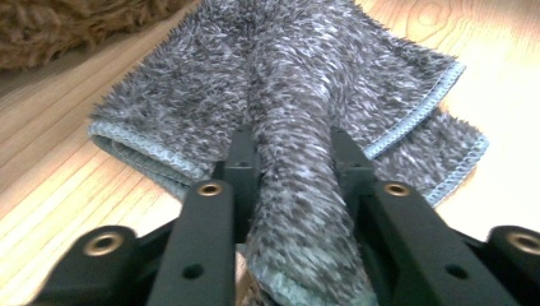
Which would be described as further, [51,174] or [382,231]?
[51,174]

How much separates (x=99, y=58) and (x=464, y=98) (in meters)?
0.188

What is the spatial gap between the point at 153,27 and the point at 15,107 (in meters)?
0.080

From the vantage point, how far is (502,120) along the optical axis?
0.127 metres

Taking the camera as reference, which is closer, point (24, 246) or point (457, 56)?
point (24, 246)

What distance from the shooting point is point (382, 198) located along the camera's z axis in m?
0.066

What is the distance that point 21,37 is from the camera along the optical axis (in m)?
0.125

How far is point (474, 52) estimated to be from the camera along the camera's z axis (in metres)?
0.149

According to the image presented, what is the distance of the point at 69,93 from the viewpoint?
13.5 centimetres

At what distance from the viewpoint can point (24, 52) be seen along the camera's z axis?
0.432 feet

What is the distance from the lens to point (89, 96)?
13.5 centimetres

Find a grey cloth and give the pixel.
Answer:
(287, 82)

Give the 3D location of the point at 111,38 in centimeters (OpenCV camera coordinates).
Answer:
(-9.0, -6.4, 15.5)

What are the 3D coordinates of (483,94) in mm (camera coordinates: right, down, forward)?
(105, -29, 134)

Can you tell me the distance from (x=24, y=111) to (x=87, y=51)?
44 millimetres

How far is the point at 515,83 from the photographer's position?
0.138 meters

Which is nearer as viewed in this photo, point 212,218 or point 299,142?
point 212,218

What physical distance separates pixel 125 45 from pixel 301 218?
0.143 metres
